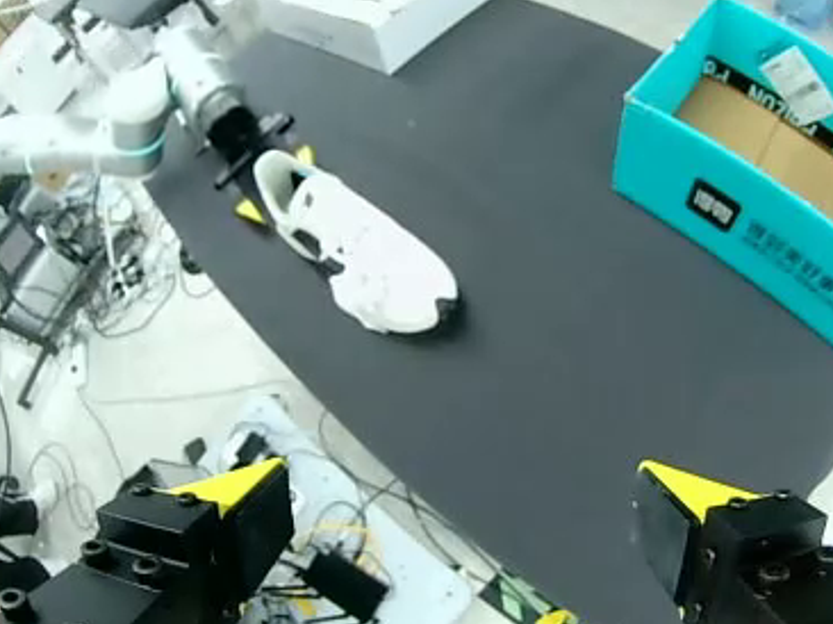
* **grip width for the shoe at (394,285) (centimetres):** 8.9
